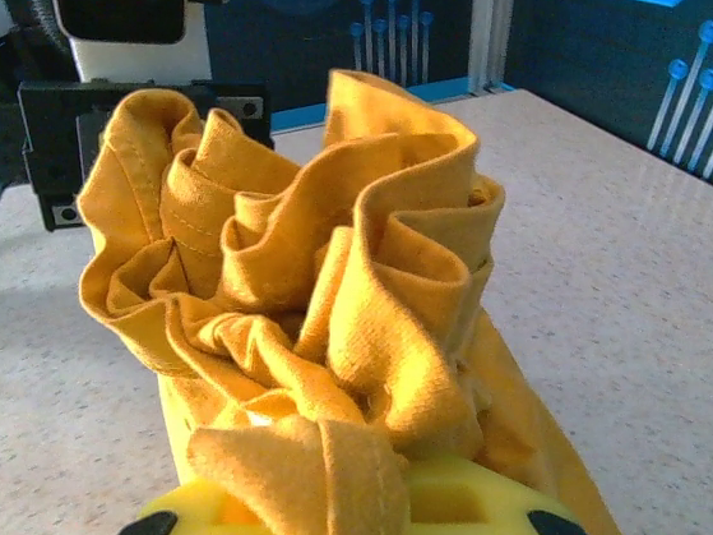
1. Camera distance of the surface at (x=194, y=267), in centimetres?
13.9 cm
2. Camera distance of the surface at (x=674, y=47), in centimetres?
51.5 cm
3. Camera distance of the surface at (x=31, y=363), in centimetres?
35.2 cm
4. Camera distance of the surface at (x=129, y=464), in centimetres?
28.6 cm
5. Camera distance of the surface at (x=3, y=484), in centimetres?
27.8 cm
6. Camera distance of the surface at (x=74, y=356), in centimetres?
35.5 cm
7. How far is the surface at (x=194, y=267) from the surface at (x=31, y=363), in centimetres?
29.4 cm
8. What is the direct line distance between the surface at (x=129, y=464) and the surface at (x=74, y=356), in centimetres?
11.2 cm
